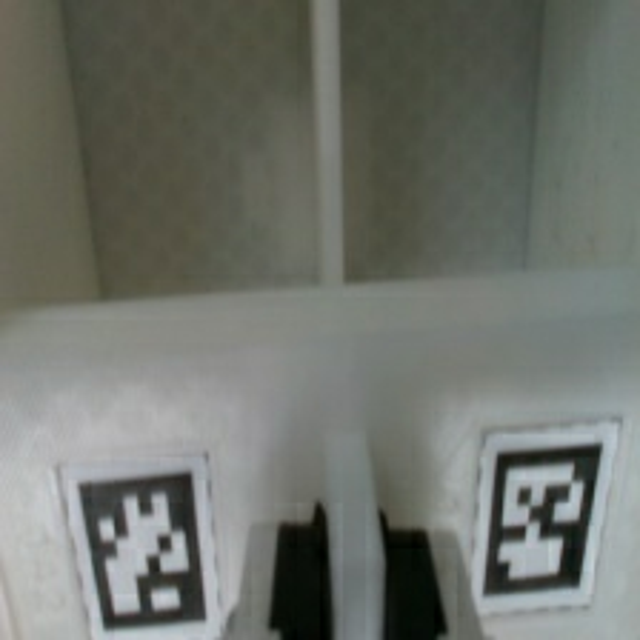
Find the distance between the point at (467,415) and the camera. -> ~7.4cm
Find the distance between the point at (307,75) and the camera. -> ~11.9cm
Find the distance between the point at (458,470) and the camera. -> ~7.6cm
